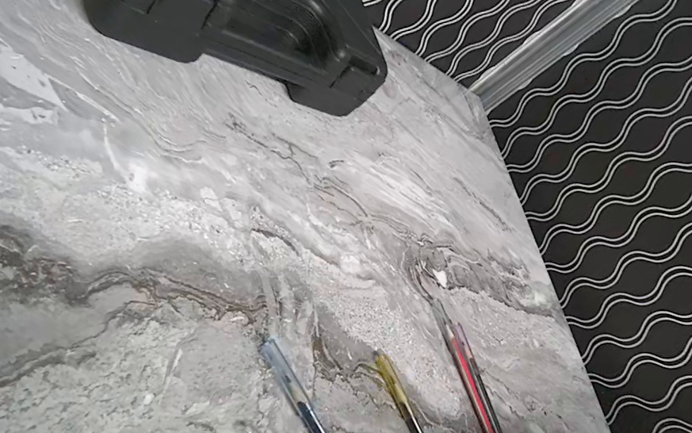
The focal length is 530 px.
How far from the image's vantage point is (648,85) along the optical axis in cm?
73.0

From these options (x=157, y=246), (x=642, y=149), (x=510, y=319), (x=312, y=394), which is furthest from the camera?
(x=642, y=149)

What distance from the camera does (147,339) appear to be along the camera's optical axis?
0.867 feet

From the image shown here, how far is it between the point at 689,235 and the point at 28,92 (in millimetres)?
705

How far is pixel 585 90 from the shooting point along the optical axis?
0.795 meters

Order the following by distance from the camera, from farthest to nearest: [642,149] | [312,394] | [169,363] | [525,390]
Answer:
[642,149]
[525,390]
[312,394]
[169,363]

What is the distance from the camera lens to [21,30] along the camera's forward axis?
303 mm

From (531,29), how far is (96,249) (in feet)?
2.400

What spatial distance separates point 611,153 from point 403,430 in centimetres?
55.9

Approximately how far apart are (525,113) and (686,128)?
0.239 meters

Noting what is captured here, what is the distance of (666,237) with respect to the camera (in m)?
0.674

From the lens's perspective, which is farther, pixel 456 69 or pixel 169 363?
pixel 456 69

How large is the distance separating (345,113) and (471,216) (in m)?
0.213

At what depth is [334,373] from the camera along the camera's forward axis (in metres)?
0.343

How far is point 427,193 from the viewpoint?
56.5 centimetres

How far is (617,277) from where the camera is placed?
70.9cm

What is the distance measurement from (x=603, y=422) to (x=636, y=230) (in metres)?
0.246

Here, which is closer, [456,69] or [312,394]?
[312,394]

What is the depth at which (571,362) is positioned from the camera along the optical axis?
641 mm

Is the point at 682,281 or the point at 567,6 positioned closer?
the point at 682,281

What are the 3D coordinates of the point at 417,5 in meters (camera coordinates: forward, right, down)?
(0.715, 0.094, -0.248)

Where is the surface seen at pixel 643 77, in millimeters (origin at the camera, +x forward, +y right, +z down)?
(737, 410, -175)

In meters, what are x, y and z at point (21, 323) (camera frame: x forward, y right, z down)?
(0.229, -0.136, 0.043)
